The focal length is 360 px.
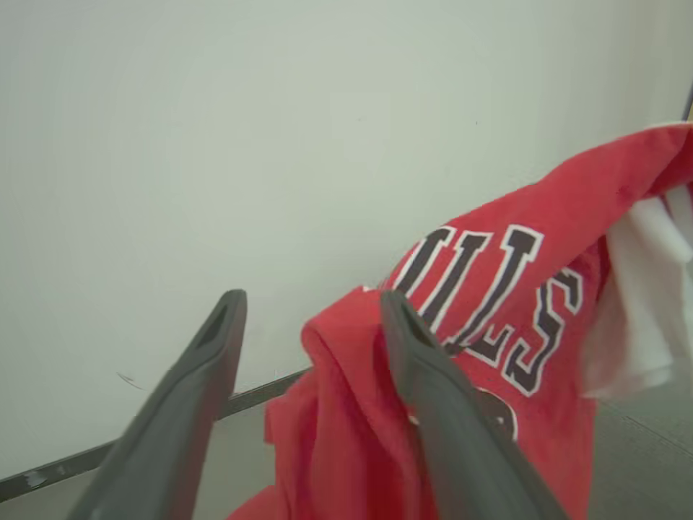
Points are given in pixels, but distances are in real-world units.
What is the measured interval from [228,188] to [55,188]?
0.256 metres

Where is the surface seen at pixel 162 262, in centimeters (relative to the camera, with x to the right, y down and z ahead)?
(-31.9, 0.6, 58.8)

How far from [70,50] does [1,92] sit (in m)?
0.104

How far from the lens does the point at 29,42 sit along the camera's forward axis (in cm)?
40.3

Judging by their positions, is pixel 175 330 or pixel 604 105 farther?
pixel 604 105

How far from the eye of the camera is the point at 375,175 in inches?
29.93

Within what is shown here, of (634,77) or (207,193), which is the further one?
(634,77)

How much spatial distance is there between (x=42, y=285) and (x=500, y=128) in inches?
40.13

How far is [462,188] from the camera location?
3.015 ft

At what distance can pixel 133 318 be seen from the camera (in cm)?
59.1

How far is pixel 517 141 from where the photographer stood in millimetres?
963

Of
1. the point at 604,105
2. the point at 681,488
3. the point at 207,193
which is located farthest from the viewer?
the point at 604,105

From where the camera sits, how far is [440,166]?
84.9 cm

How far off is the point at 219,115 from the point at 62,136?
0.227 meters

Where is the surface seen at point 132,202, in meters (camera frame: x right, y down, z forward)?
(-0.341, -0.091, 0.533)

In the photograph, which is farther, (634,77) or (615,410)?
(634,77)

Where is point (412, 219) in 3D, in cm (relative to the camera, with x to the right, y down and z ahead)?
(15.7, -9.7, 86.6)

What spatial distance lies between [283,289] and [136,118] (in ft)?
1.343

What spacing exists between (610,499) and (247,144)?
2.210 feet

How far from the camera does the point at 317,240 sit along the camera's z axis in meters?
0.743

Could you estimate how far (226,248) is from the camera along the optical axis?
2.108 ft

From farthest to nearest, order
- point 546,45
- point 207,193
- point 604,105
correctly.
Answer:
1. point 604,105
2. point 546,45
3. point 207,193

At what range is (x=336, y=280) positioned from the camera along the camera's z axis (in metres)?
0.808
